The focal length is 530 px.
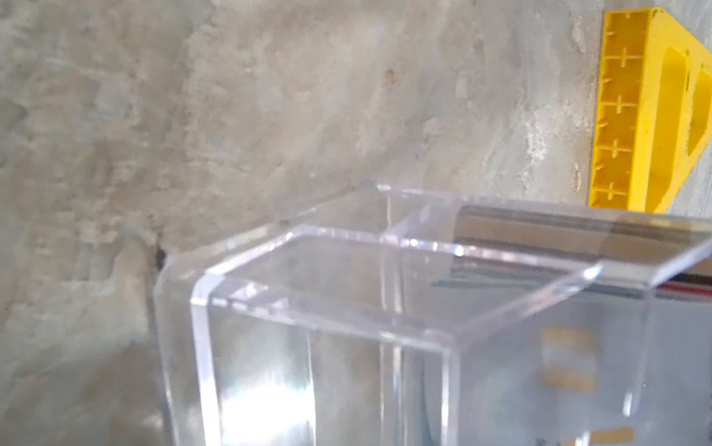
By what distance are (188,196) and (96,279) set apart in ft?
0.06

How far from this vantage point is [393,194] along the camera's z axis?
0.444ft

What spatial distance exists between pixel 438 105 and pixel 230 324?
0.08m

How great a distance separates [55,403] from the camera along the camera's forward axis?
77 mm

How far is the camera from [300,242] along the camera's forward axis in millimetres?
109

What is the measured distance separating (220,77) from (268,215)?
0.03 metres

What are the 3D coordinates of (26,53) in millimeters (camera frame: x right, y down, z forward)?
(-45, -21, 66)

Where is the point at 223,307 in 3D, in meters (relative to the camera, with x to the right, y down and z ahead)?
(-0.025, 0.014, 0.095)

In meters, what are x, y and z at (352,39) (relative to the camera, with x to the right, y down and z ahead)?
(-0.001, -0.037, 0.113)

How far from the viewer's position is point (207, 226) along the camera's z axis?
9.2 centimetres

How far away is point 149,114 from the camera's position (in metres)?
0.08

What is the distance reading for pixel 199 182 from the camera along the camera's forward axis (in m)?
0.09

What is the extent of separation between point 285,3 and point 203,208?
0.04 meters

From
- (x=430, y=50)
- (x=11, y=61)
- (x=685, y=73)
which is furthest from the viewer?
(x=685, y=73)

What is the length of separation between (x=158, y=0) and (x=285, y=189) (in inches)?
1.61

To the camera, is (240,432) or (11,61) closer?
(11,61)

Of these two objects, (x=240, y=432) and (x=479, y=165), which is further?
(x=479, y=165)

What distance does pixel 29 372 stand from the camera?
0.07 meters

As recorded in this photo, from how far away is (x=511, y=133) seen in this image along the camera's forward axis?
18.0 centimetres

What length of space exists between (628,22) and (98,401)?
0.24 metres

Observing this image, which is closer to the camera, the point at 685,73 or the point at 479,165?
the point at 479,165

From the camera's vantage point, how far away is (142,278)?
8.4cm

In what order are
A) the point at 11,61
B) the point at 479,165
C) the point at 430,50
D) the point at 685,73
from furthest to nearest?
the point at 685,73
the point at 479,165
the point at 430,50
the point at 11,61
